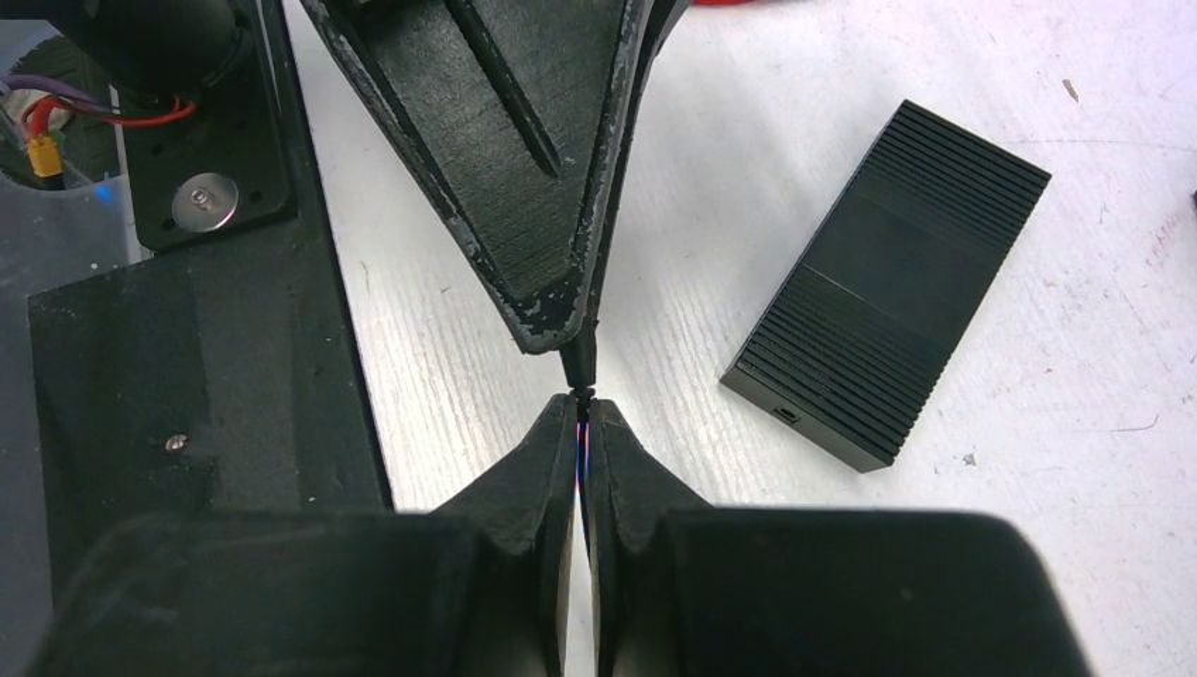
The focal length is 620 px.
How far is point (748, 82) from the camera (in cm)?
28.9
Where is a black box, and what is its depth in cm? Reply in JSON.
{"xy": [858, 332], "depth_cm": 22.7}
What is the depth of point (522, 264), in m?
0.12
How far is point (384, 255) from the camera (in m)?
0.27
